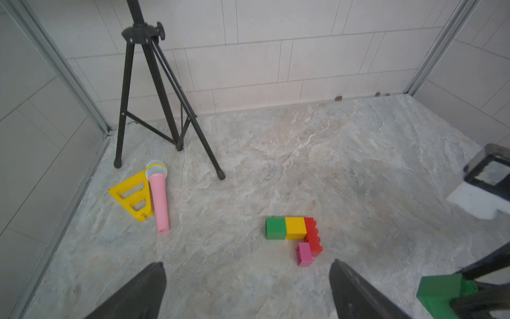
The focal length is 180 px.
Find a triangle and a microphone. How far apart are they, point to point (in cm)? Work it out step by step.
Triangle: at (135, 198), depth ≈ 41.3 cm
Microphone: at (156, 171), depth ≈ 42.9 cm
Difference across the image ≈ 7.2 cm
Depth difference = 42.9 - 41.3 = 1.6 cm
Distance = √(difference across the image² + depth difference²) = √(7.2² + 1.6²) = 7.4 cm
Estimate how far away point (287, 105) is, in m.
0.651
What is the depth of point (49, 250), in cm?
39.2
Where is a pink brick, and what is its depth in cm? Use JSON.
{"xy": [303, 251], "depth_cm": 31.7}
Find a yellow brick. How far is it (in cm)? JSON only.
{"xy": [294, 223], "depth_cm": 34.9}
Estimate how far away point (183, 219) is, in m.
0.391
